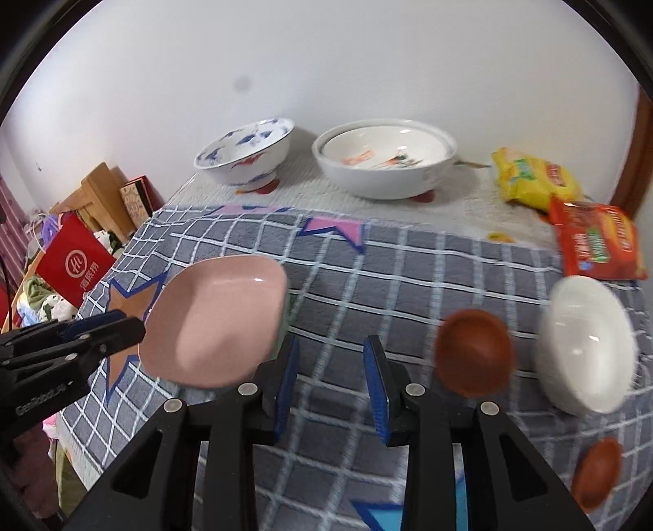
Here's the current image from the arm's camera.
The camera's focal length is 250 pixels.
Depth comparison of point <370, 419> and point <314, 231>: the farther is point <314, 231>.
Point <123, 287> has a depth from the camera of 272 millimeters.
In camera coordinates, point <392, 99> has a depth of 331 millimeters.
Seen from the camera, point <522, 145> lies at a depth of 302 millimeters.
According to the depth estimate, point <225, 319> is 230 millimeters from the camera.
